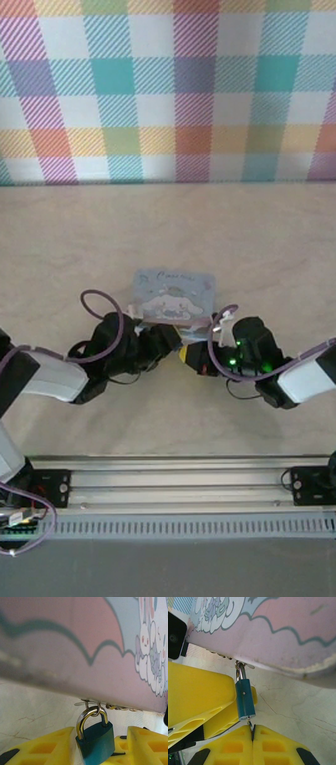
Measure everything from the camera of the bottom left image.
The Euclidean distance from the gripper fingertips to the small teal padlock at (95, 738) is 1 centimeter.
